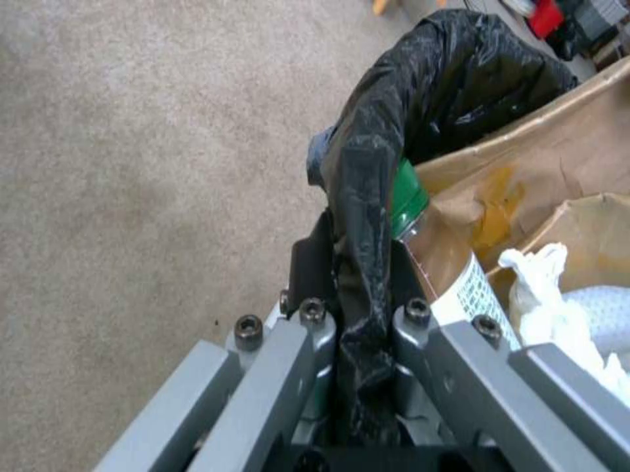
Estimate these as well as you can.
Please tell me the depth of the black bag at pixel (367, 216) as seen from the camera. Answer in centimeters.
9.2
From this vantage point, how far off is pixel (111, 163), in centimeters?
43.0
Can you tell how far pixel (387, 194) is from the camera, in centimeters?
9.8
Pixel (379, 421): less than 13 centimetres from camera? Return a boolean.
True
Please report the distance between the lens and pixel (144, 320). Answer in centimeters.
39.0
